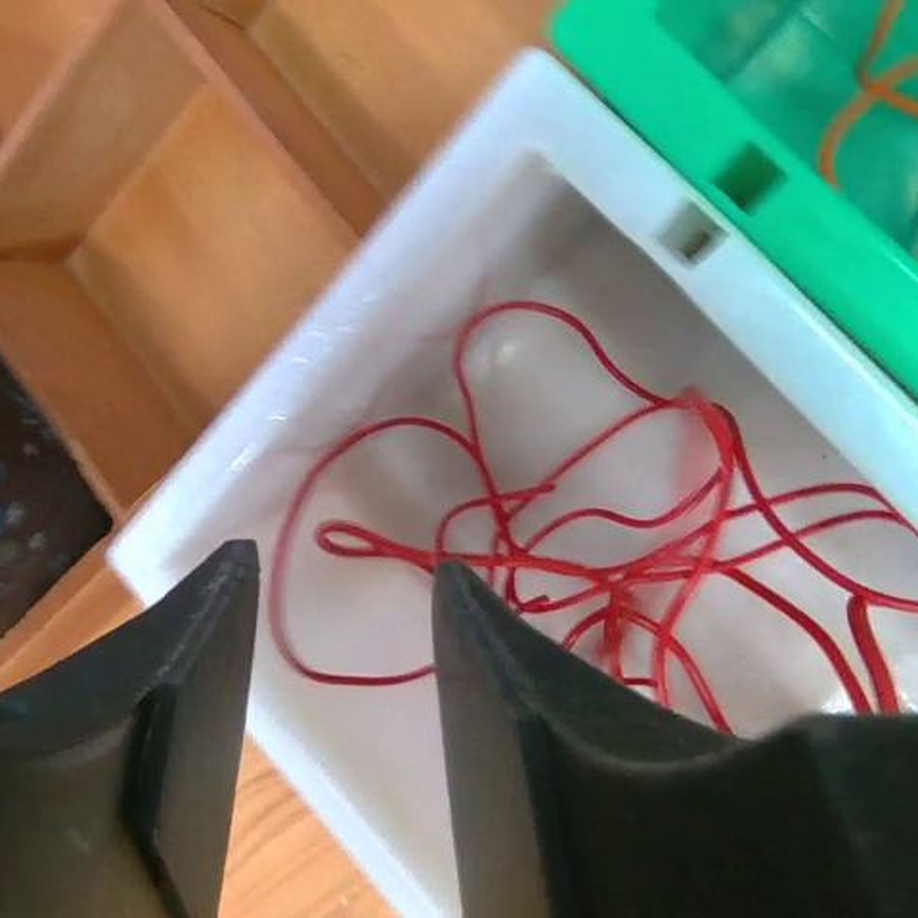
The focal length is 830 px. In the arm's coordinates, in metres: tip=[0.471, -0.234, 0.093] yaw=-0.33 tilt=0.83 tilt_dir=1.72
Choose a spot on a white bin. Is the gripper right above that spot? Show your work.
White bin: pixel (287, 431)
Where the gripper would land: (465, 505)
Error right in the picture ≈ -0.011 m
Error up in the picture ≈ 0.025 m
Picture right, in the arm's axes = (cos(yaw), sin(yaw)) = (cos(-0.33), sin(-0.33)) = (0.946, -0.324)
Picture up, in the arm's axes = (-sin(yaw), cos(yaw)) = (0.324, 0.946)
Move = error right * picture right + error up * picture up = -0.011 * (0.946, -0.324) + 0.025 * (0.324, 0.946) = (-0.002, 0.027) m
New position = tip + move = (0.471, -0.234) + (-0.002, 0.027) = (0.469, -0.207) m
Distance to move = sqrt((-0.002)^2 + 0.027^2) = 0.027 m
Lined up (within 0.02 m)? 0.027 >= 0.02, so no
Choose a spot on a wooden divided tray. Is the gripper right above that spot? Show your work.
Wooden divided tray: pixel (96, 192)
Where the gripper would land: (465, 505)
Error right in the picture ≈ -0.102 m
Error up in the picture ≈ 0.080 m
Picture right, in the arm's axes = (cos(yaw), sin(yaw)) = (cos(-0.33), sin(-0.33)) = (0.946, -0.324)
Picture up, in the arm's axes = (-sin(yaw), cos(yaw)) = (0.324, 0.946)
Move = error right * picture right + error up * picture up = -0.102 * (0.946, -0.324) + 0.080 * (0.324, 0.946) = (-0.071, 0.109) m
New position = tip + move = (0.471, -0.234) + (-0.071, 0.109) = (0.400, -0.125) m
Distance to move = sqrt((-0.071)^2 + 0.109^2) = 0.130 m
Lined up (within 0.02 m)? 0.130 >= 0.02, so no
